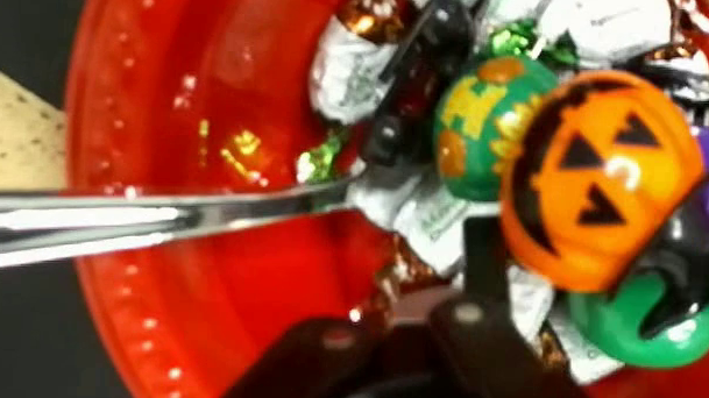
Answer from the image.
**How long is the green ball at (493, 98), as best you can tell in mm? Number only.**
29

